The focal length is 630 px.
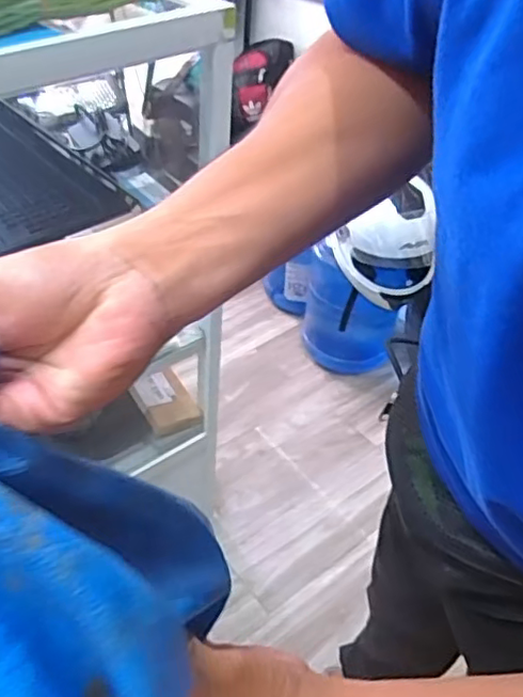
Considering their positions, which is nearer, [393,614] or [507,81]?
[507,81]

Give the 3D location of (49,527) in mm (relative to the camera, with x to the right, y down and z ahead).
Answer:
(-91, 76, 259)

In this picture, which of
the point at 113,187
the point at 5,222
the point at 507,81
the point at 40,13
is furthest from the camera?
the point at 113,187

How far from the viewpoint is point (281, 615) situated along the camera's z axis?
128.8 cm

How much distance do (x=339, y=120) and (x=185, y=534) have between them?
11.21 inches

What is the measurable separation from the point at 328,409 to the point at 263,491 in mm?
304

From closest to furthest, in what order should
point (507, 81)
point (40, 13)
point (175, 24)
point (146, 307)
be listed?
point (507, 81) → point (146, 307) → point (40, 13) → point (175, 24)

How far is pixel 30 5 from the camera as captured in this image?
60.2 cm

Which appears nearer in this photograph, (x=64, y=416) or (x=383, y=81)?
(x=64, y=416)

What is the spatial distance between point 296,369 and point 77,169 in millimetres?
1010

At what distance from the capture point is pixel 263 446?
63.04 inches

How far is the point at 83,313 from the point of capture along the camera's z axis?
0.267 metres

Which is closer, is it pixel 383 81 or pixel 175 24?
pixel 383 81

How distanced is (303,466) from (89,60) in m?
1.140

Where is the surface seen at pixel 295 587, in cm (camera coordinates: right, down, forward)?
(6.3, 49.8, 134.4)

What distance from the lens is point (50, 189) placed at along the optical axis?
33.02 inches

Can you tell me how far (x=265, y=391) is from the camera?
173.2 centimetres

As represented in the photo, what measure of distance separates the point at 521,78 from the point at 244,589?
49.80 inches

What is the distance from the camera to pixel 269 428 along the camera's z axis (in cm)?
163.3

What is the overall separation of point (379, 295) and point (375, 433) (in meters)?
0.377

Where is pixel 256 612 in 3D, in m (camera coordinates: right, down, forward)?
(-0.016, 0.530, 1.288)

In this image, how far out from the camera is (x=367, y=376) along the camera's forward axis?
70.04 inches

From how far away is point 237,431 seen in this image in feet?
5.327
